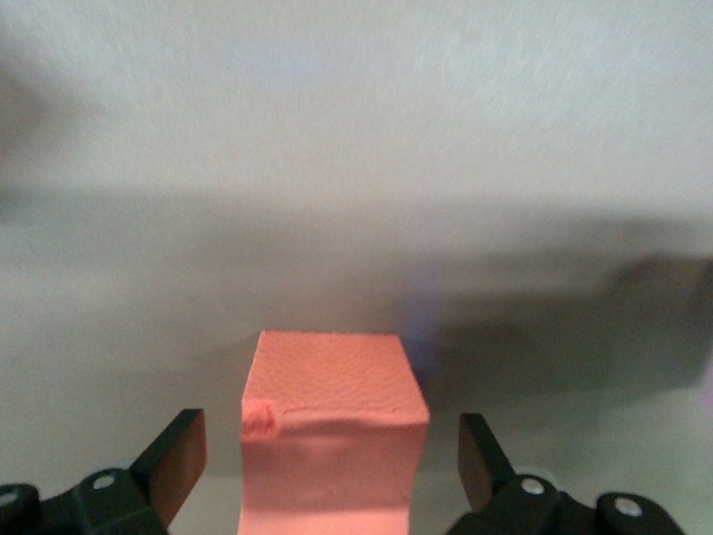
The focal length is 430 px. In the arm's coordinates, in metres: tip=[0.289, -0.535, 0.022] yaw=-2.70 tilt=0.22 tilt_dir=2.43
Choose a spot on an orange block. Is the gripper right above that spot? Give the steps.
Orange block: pixel (335, 428)
Going straight down, the gripper lands at: (332, 435)
Offset right in the image ~ 0.001 m
Offset up in the image ~ 0.023 m
Image right, in the arm's axes = (cos(yaw), sin(yaw)) = (cos(-2.70), sin(-2.70)) = (-0.904, -0.427)
Image up, in the arm's axes = (-sin(yaw), cos(yaw)) = (0.427, -0.904)
Move = offset right * image right + offset up * image up = 0.001 * (-0.904, -0.427) + 0.023 * (0.427, -0.904) = (0.009, -0.021) m
New position = tip + move = (0.289, -0.535) + (0.009, -0.021) = (0.298, -0.556) m
Length of the move = sqrt(0.009**2 + (-0.021)**2) = 0.023 m
Lined up (within 0.02 m)? 0.023 >= 0.02, so no
